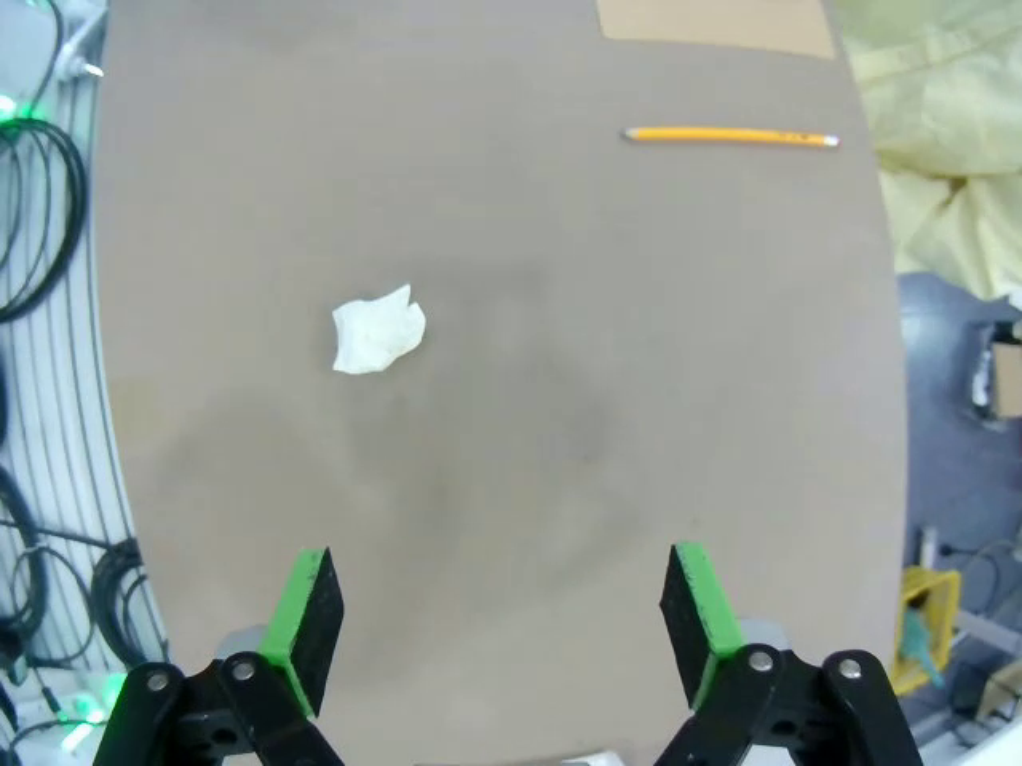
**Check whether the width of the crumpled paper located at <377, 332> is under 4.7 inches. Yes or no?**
yes

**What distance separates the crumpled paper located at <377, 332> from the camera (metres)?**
0.322 metres

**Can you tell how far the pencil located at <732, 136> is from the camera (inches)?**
14.1 inches

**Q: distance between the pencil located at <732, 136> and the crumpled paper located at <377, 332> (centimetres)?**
27.5 centimetres

